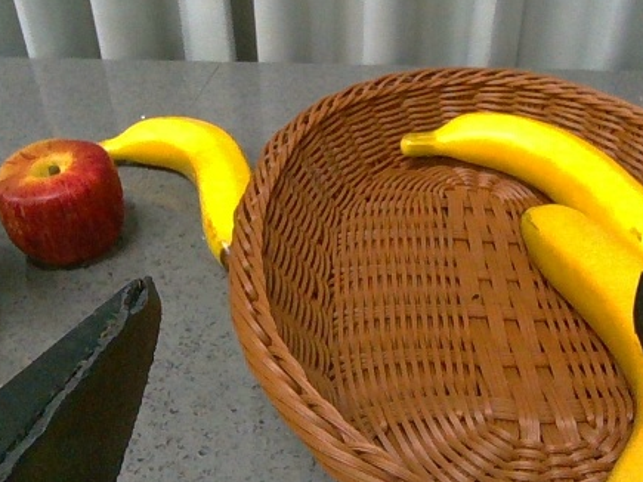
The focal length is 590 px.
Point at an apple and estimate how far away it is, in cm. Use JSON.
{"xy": [56, 188], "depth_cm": 32.4}
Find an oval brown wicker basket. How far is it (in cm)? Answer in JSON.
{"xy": [438, 376], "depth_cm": 26.4}
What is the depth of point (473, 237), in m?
0.352
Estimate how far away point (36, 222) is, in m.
0.322
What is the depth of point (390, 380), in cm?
26.1
